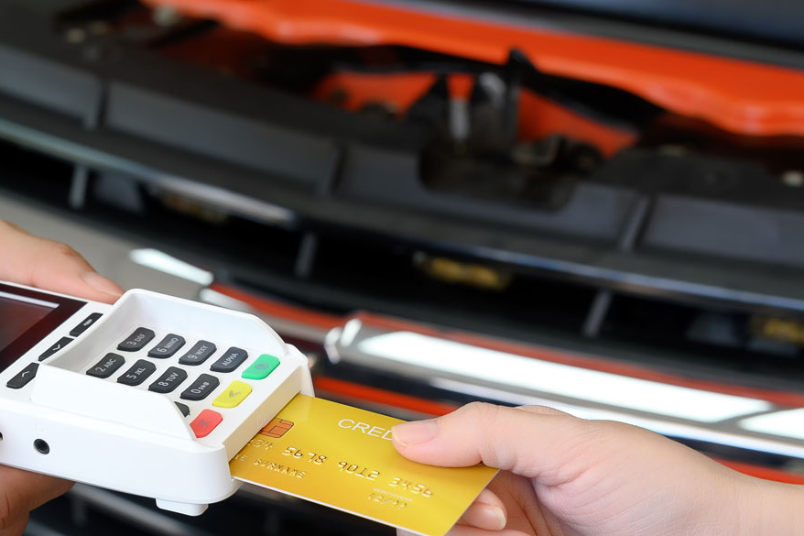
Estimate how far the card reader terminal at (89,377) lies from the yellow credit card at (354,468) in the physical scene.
9.7cm.
